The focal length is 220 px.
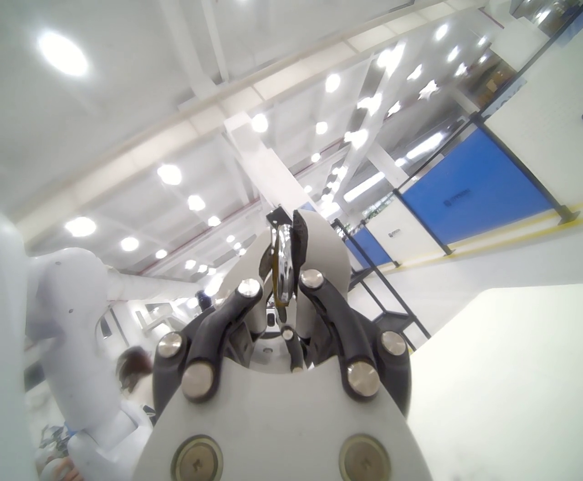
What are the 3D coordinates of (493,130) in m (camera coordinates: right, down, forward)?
(1.633, -0.782, 1.673)

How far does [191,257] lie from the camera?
7.291m

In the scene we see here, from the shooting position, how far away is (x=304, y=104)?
495.3 cm

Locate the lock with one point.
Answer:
(283, 266)

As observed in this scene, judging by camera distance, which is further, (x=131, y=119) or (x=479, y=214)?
(x=131, y=119)

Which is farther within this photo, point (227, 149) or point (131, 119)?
point (227, 149)

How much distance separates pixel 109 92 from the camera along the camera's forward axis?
304.5 cm

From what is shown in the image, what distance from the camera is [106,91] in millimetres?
3004

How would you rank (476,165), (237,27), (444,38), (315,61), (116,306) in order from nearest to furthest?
(476,165), (237,27), (315,61), (444,38), (116,306)

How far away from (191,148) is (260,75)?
78.27 inches

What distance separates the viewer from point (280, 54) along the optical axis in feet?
13.712

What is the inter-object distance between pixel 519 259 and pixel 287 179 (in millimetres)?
3895

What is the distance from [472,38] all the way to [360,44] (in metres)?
4.071

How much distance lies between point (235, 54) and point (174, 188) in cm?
294.2

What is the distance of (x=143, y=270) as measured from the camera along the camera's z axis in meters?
6.577

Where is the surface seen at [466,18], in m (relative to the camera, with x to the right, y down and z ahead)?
(4.420, -5.298, 4.975)

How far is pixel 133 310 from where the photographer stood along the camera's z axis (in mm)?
6566

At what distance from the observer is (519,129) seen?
5.039ft
